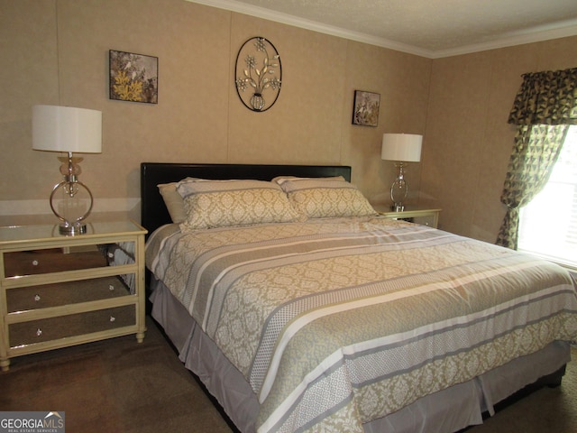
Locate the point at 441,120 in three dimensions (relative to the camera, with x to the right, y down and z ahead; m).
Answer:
(1.74, -1.09, 4.45)

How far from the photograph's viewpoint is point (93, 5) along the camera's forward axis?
2623mm

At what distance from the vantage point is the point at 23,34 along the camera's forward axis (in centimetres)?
246

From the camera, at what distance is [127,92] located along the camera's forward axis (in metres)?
2.82

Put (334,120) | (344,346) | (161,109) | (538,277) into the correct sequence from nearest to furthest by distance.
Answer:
(344,346) < (538,277) < (161,109) < (334,120)

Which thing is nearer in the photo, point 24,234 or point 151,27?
point 24,234

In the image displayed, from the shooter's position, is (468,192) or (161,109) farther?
(468,192)

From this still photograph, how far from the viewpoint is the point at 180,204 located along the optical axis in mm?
2793

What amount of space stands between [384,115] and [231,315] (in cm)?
325

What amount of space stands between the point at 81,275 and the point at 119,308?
0.33 metres

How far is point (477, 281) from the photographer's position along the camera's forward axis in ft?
6.17

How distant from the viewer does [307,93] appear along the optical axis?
3688mm

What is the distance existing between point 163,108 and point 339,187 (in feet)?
5.14

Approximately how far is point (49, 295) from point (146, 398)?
86 centimetres

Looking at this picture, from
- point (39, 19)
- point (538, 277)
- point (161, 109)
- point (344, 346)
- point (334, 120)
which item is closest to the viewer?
point (344, 346)

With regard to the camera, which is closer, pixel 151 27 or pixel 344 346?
pixel 344 346

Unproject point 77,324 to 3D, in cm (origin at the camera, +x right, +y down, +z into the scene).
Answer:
(-129, 66, 238)

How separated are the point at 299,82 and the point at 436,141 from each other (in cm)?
188

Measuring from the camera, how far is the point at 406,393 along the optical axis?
1.49 meters

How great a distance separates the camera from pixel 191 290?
2.08 meters

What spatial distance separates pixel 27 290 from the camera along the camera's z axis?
223cm

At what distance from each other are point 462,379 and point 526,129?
9.28ft

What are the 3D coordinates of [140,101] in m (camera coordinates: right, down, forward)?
(-1.09, -0.85, 2.87)
